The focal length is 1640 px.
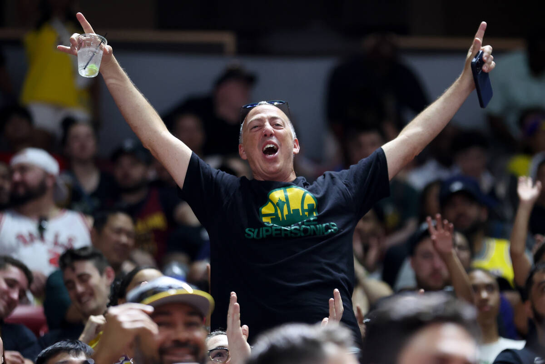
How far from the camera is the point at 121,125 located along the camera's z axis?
58.3ft

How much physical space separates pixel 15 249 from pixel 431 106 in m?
4.69

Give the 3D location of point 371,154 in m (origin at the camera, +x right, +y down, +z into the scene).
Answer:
(0.46, -0.12, 7.57)

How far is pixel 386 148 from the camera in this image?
7586mm

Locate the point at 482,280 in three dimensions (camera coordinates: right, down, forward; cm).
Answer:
(132, 61, 1026)

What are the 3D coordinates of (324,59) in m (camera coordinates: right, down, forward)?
(0.59, -1.39, 18.64)

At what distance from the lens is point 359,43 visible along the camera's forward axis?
64.3ft

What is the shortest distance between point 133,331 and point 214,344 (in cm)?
206

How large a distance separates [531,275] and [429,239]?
256cm

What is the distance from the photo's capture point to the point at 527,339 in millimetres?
7992

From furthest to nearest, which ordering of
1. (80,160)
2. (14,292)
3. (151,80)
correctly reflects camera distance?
(151,80) > (80,160) > (14,292)

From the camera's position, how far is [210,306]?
15.8 feet

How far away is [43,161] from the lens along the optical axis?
1289 centimetres

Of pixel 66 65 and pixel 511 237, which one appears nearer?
pixel 511 237

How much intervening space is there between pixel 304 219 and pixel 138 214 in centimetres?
687

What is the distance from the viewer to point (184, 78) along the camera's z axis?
18.1m

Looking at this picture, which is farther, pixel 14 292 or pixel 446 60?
pixel 446 60

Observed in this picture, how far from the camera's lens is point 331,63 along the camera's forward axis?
18562 millimetres

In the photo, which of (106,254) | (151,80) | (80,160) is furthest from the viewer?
(151,80)

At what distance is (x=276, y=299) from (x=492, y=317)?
353cm

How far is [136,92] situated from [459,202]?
568 cm

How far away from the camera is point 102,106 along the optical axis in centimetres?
1775

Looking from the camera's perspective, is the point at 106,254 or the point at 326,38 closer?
the point at 106,254
